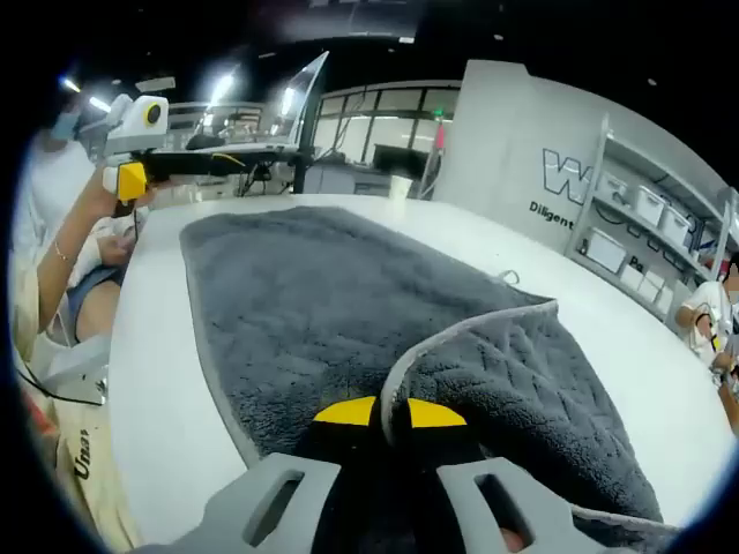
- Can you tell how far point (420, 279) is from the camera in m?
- 0.257 meters
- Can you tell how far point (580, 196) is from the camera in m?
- 1.728 meters
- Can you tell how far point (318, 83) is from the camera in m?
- 0.448 meters
